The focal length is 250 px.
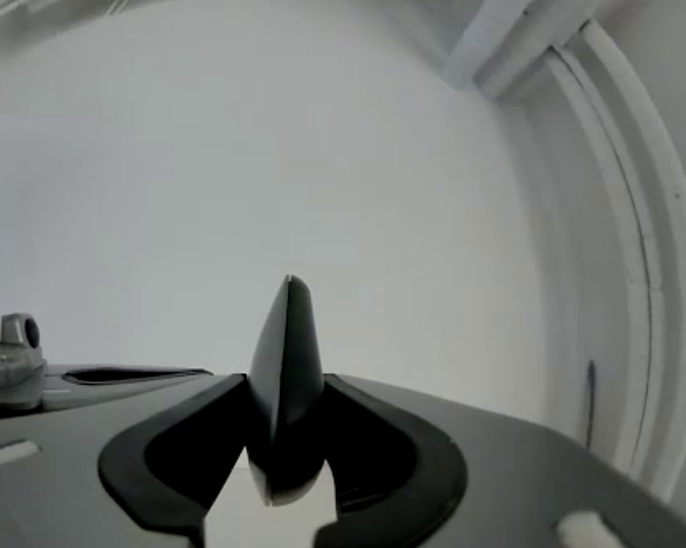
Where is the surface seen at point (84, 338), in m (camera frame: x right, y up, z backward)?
(-0.679, -0.194, -0.437)

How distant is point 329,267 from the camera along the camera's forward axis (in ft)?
2.120

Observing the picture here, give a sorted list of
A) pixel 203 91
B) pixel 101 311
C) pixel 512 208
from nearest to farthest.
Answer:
1. pixel 101 311
2. pixel 203 91
3. pixel 512 208

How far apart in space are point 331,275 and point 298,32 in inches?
38.97

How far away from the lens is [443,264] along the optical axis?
0.741 meters

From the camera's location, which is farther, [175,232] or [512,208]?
[512,208]

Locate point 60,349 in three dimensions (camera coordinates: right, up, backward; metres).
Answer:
(-0.768, -0.238, -0.403)

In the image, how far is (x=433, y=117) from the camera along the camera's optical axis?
82.5 cm

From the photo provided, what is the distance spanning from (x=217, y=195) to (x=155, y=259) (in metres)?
0.244

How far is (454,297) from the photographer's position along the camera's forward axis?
739 mm

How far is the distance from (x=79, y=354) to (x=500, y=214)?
4.590 feet

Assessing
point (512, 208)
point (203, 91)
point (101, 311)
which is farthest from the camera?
point (512, 208)

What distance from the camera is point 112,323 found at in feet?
1.545

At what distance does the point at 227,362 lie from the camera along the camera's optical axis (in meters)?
0.548

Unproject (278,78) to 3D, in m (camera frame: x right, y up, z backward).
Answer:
(-0.187, 0.669, -0.684)

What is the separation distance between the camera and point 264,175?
629mm

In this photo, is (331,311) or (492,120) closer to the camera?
(331,311)

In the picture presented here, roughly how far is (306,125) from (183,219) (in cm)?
46.6

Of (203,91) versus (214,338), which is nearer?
(214,338)

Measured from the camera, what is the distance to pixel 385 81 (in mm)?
797

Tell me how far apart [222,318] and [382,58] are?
3.663ft

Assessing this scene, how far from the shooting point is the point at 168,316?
52.0cm

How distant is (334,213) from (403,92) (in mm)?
584
